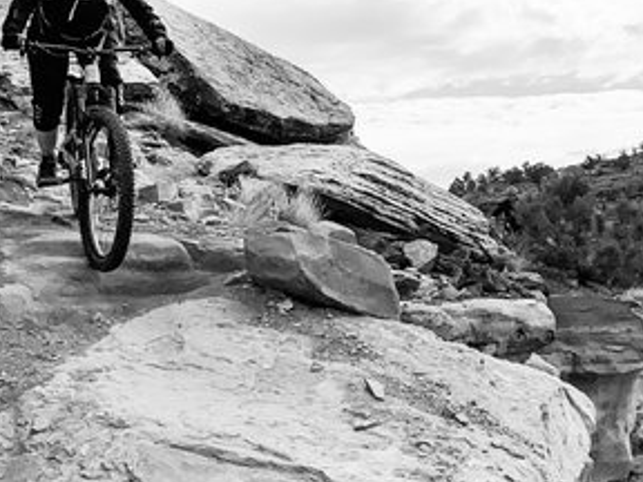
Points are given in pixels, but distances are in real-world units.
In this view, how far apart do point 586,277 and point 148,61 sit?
7.67 meters

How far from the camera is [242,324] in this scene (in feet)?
24.8

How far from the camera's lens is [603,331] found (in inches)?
454

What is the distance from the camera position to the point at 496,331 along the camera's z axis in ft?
32.8

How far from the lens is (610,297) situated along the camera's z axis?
12.8 m

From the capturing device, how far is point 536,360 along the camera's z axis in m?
10.1

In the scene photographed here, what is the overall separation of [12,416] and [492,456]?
2.99 meters

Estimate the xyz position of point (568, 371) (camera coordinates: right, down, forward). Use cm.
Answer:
(300, 159, 1113)

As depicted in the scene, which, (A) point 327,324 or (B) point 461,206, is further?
(B) point 461,206

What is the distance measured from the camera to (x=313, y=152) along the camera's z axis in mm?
12169

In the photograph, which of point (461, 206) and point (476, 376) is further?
point (461, 206)

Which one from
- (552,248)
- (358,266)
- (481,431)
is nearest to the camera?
(481,431)

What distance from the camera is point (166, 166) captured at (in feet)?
37.1

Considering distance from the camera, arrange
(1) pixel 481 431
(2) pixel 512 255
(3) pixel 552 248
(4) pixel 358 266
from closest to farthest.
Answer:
(1) pixel 481 431 → (4) pixel 358 266 → (2) pixel 512 255 → (3) pixel 552 248

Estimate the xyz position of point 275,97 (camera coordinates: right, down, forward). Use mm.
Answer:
(-598, -2107, 14122)

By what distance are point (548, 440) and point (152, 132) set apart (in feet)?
23.5

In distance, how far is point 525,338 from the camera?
10.3 m

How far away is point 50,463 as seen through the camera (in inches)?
213

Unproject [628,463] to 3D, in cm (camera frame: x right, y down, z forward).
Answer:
(361, 262, 1068)

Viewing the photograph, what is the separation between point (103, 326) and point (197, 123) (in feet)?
20.5

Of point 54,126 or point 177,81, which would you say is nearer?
point 54,126

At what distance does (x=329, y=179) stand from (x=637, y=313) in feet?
14.4

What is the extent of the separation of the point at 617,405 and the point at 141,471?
7.94 meters
